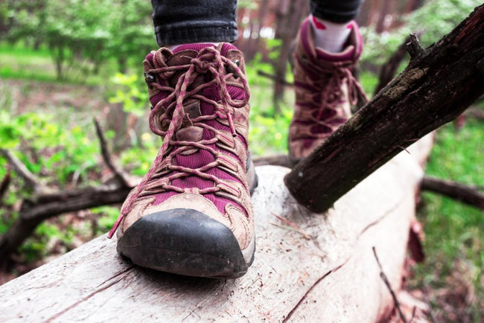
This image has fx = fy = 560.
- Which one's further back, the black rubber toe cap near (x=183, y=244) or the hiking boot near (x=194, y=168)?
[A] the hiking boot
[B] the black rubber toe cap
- [A]
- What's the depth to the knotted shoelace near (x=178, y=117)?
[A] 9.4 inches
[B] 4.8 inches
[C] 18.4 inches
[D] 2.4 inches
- [C]
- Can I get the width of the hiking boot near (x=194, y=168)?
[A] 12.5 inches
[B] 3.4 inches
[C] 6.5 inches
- [B]
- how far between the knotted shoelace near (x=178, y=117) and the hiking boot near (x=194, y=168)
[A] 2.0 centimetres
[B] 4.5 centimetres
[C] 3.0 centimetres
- [B]
